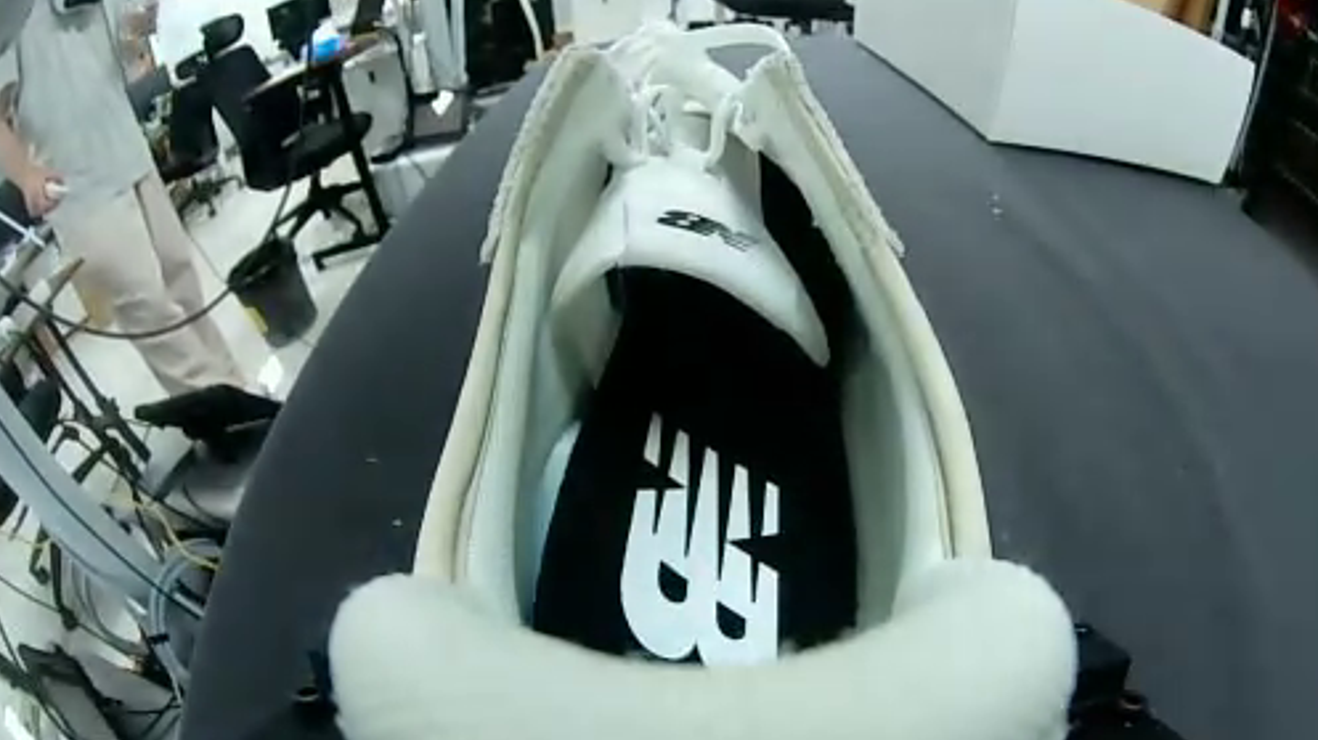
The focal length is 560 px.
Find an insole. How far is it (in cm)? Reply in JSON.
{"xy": [701, 545], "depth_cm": 10.4}
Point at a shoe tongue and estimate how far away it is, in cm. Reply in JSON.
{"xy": [677, 218], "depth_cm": 11.0}
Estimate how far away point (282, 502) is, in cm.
15.3
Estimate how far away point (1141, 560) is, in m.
0.14
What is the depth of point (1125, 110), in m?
0.32
